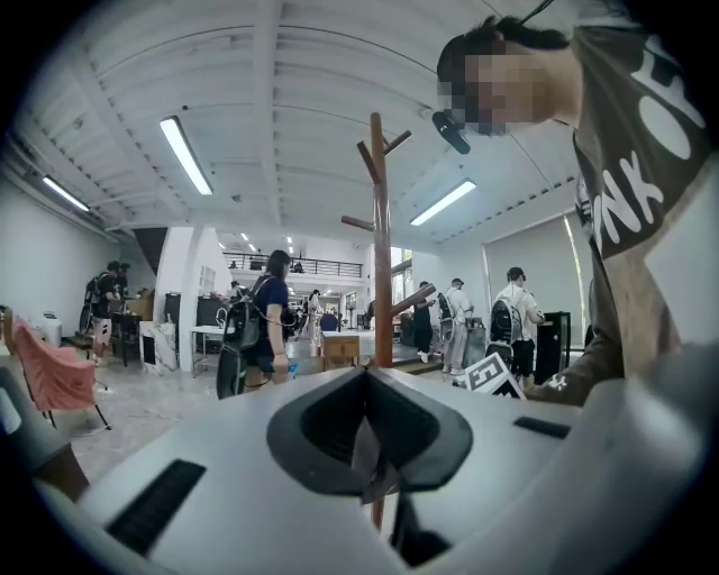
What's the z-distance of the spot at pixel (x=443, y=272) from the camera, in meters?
4.00 m
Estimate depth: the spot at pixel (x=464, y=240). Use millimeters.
3423 mm
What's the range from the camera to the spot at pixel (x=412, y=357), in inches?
131 in
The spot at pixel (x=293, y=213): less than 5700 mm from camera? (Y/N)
Y
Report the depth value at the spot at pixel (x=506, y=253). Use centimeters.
268 cm
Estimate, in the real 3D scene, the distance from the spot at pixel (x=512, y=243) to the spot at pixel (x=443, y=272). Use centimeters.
175 cm
